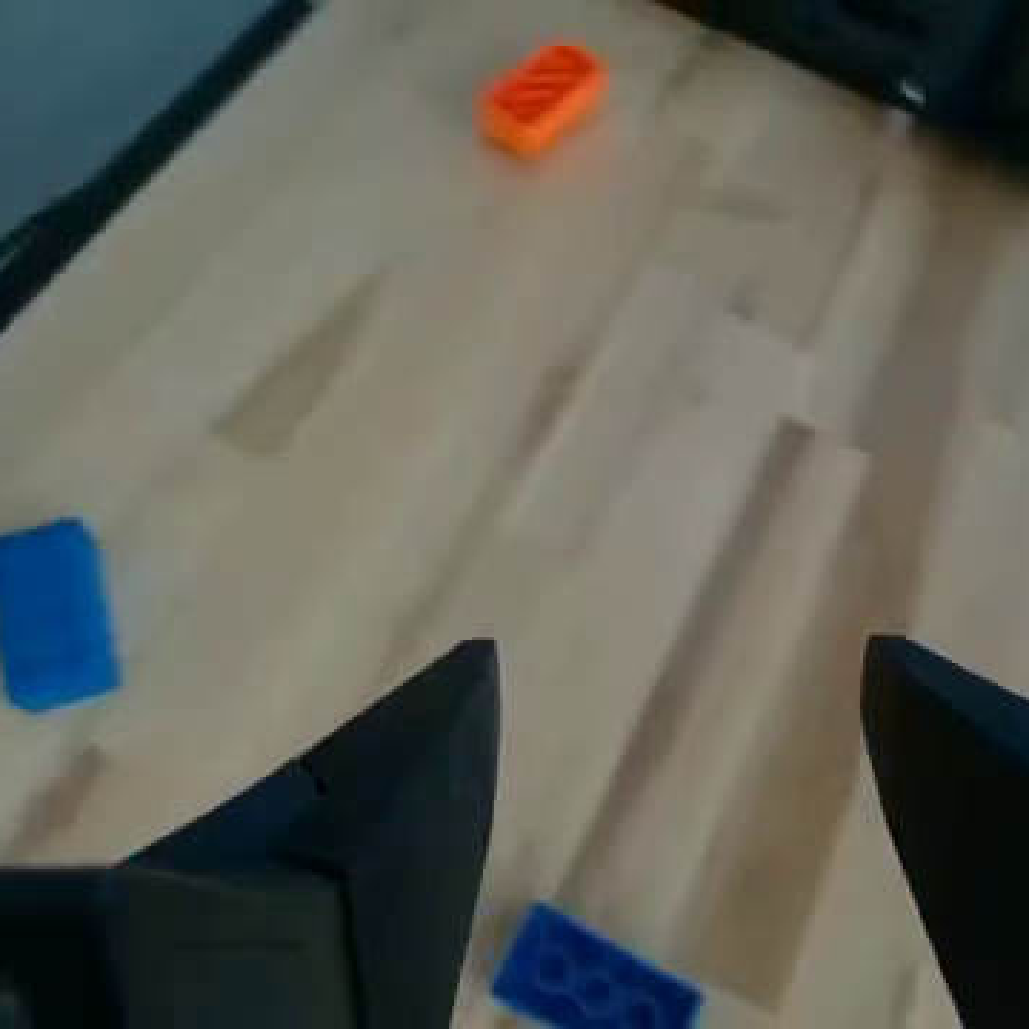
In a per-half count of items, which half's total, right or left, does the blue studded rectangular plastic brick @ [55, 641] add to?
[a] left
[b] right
a
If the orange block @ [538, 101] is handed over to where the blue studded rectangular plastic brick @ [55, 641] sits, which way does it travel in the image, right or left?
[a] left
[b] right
a
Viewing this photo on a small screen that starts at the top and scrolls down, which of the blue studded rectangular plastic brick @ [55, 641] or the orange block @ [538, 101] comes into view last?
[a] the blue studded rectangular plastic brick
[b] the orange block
a
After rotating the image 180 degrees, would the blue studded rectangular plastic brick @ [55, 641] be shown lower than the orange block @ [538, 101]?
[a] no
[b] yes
a
